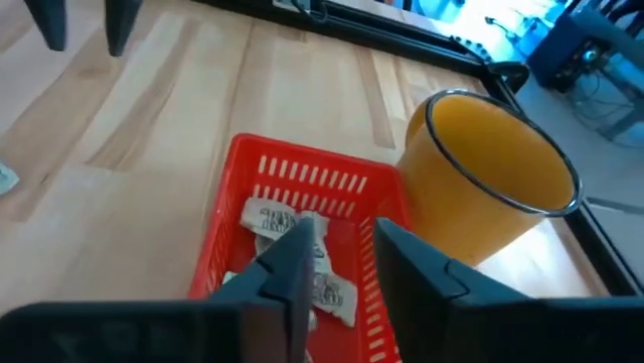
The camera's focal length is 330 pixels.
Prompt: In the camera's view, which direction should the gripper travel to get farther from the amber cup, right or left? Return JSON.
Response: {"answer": "left"}

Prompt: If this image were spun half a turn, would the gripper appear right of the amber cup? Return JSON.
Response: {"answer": "yes"}

